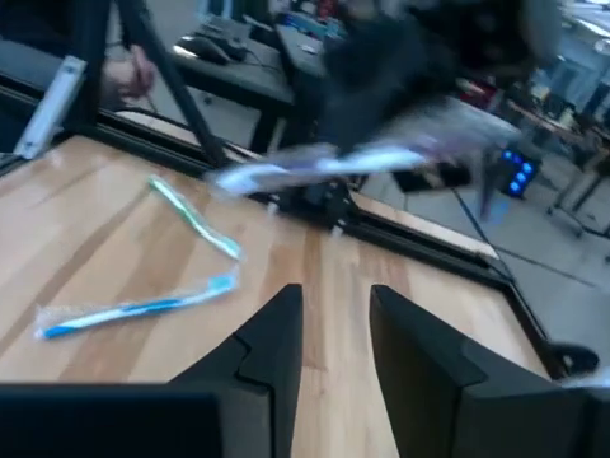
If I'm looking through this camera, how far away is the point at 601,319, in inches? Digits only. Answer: 117.9
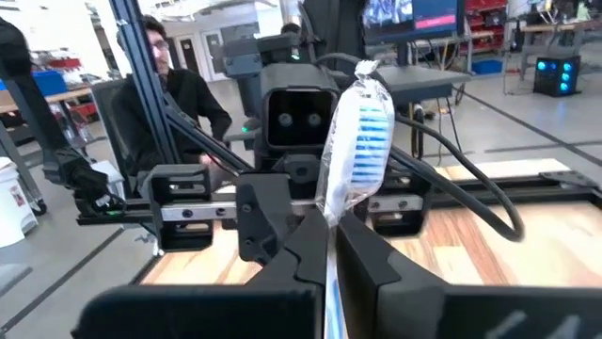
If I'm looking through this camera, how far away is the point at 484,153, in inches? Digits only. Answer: 108.6
